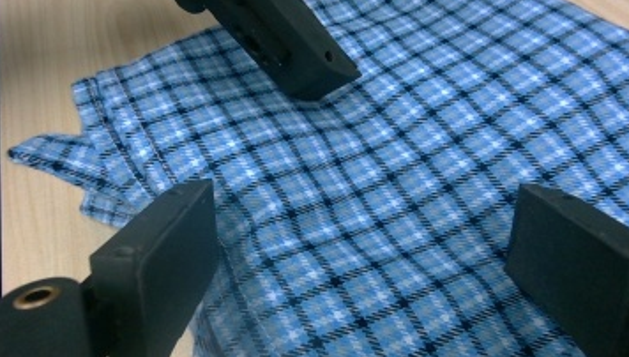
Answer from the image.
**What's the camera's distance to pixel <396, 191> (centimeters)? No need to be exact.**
Its depth is about 10 centimeters.

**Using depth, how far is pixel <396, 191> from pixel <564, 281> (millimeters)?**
I'd say 45 millimeters.

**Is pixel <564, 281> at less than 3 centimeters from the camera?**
no

